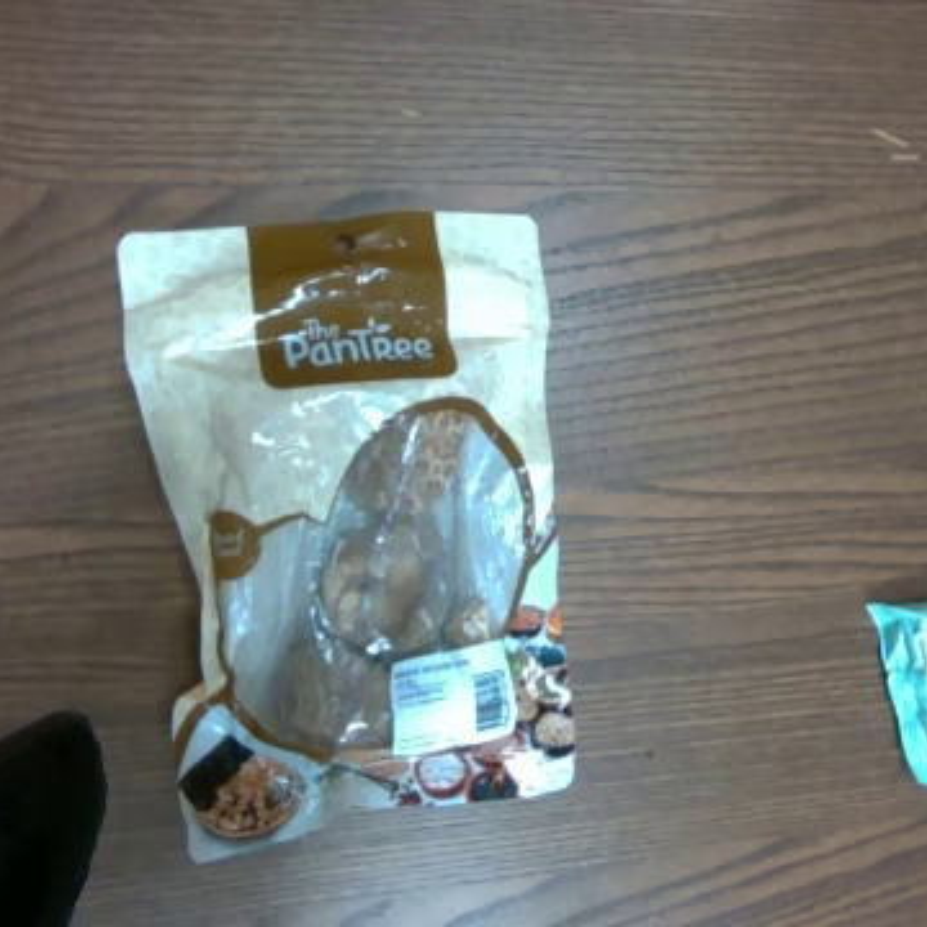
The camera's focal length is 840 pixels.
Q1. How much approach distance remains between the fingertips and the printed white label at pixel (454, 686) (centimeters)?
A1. Roughly 17.5 centimeters.

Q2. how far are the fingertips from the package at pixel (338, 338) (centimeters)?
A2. Something like 22.6 centimeters.

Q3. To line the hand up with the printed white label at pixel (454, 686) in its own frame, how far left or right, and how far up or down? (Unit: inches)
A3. Move the gripper 1.1 inches to the left and 5.5 inches down.

